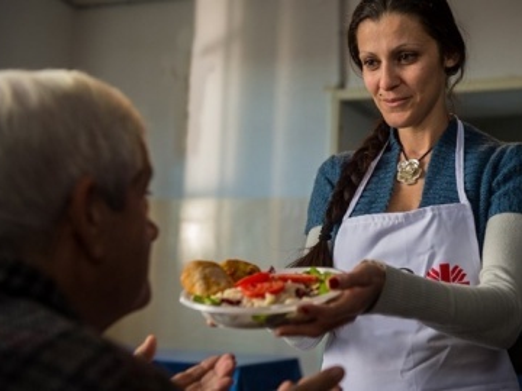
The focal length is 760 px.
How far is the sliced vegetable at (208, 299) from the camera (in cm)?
118.8
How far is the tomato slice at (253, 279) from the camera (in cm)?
123.6
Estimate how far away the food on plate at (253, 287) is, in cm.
119.0
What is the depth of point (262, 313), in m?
1.102
